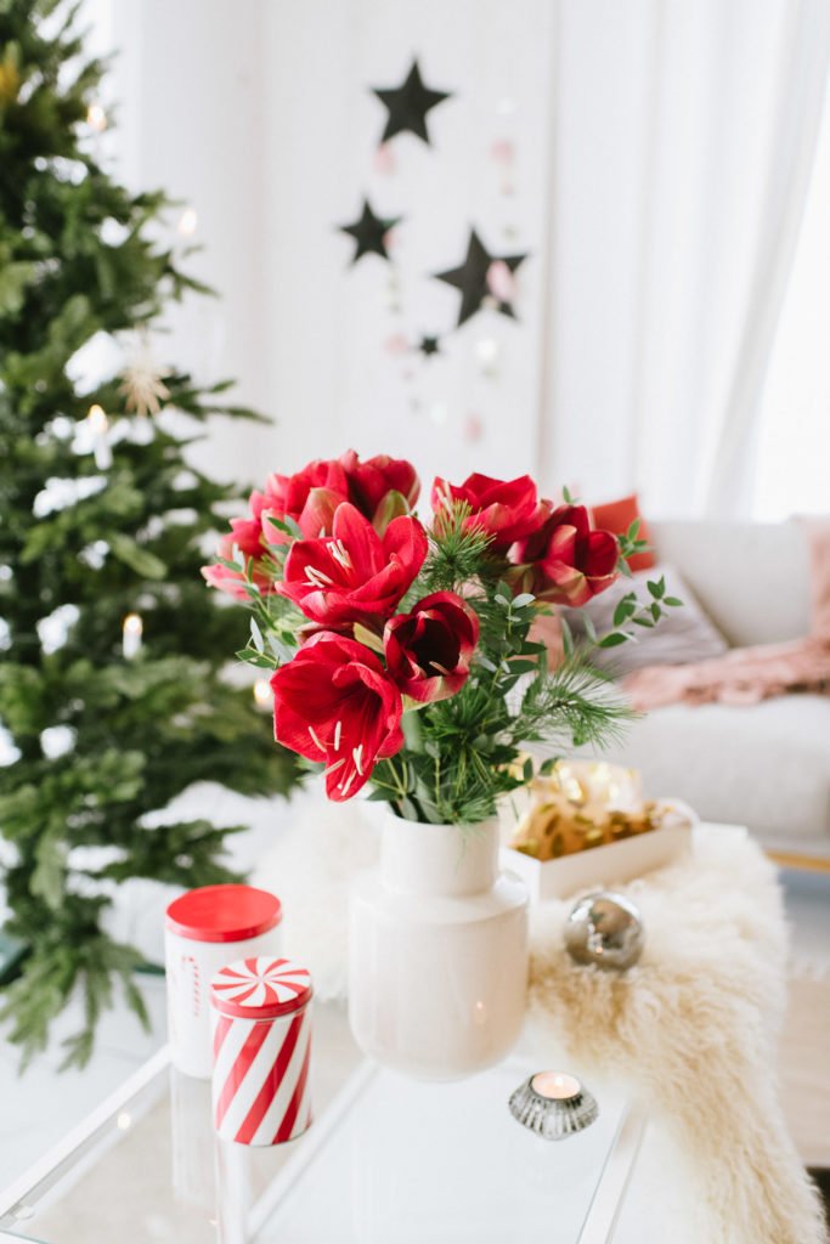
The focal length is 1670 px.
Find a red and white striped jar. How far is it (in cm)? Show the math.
Position in the image: (260, 1050)
Endpoints: (260, 1142), (263, 955)
Span in the image = sqrt((263 - 260)^2 + (1142 - 955)^2) = 187 px
Actual span ≈ 15.1 cm
Distance from the camera = focal length * actual span / span in the image = 1670 * 15.1 / 187 = 134.9 cm
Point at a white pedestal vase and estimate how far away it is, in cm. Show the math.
Position in the image: (438, 950)
Endpoints: (435, 1078), (438, 826)
Span in the image = sqrt((438 - 435)^2 + (1078 - 826)^2) = 252 px
Actual span ≈ 21.5 cm
Distance from the camera = focal length * actual span / span in the image = 1670 * 21.5 / 252 = 142.5 cm
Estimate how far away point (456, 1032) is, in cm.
142.3
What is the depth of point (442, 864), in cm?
141.2
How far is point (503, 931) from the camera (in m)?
1.426
